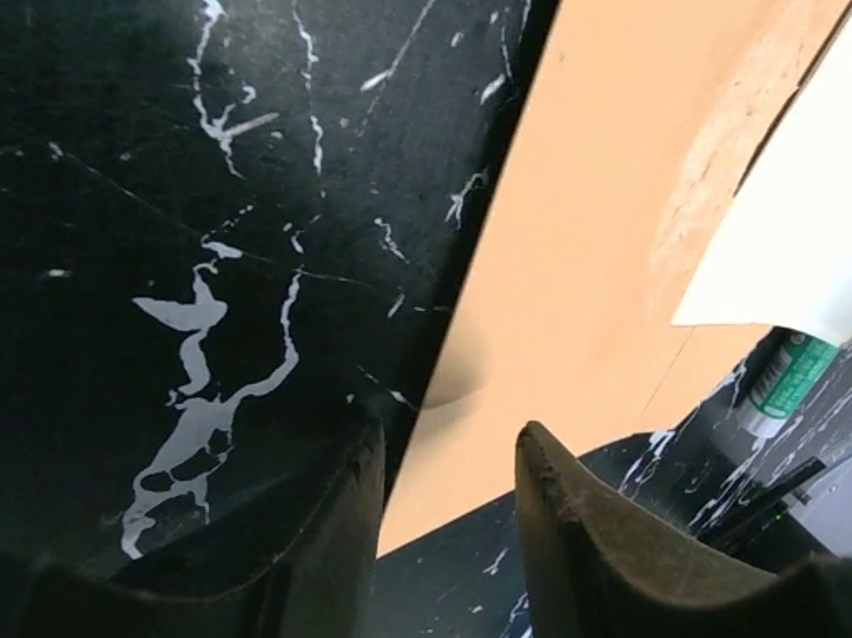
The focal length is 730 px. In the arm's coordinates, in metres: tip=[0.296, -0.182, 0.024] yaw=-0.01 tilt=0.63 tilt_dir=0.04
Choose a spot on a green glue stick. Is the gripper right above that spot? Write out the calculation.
Green glue stick: pixel (801, 359)
Where the gripper would land: (423, 403)
Offset right in the image ~ 0.172 m
Offset up in the image ~ -0.096 m (measured parallel to the ground, though from here the point appears above the landing spot)
Image right, in the arm's axes = (cos(yaw), sin(yaw)) = (cos(-0.01), sin(-0.01)) = (1.000, -0.010)
Image up, in the arm's axes = (-sin(yaw), cos(yaw)) = (0.010, 1.000)
Move = offset right * image right + offset up * image up = 0.172 * (1.000, -0.010) + (-0.096) * (0.010, 1.000) = (0.171, -0.098) m
Target = tip + move = (0.296, -0.182) + (0.171, -0.098) = (0.467, -0.280) m
Distance to move = sqrt(0.171**2 + (-0.098)**2) = 0.197 m
Lined up (within 0.02 m)? 0.197 >= 0.02, so no
